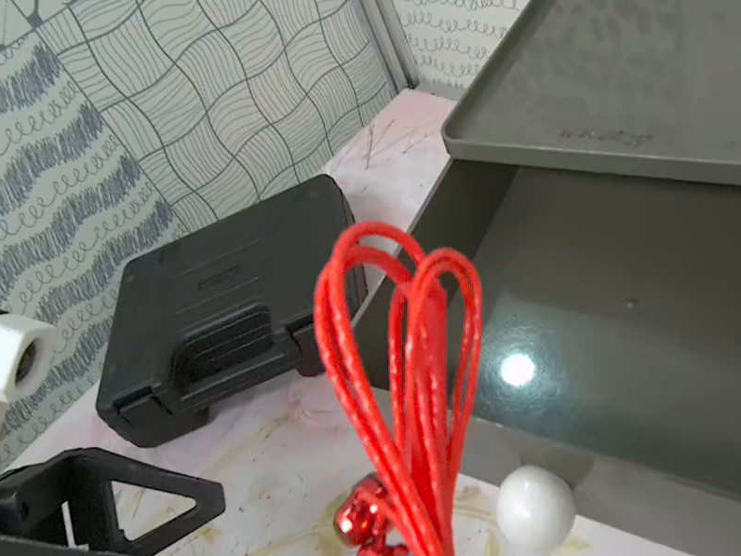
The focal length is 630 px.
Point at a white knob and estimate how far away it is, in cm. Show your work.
Pixel: (537, 511)
Edge pixels: (525, 550), (545, 470)
Size in the image = √((545 − 525)² + (550 − 470)²) = 82 px
Physical size ≈ 2.8 cm
Depth = focal length × physical size ÷ size in the image = 630 × 2.8 ÷ 82 = 21.5 cm
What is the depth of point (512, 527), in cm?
22.2
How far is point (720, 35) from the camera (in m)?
0.304
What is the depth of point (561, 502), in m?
0.220
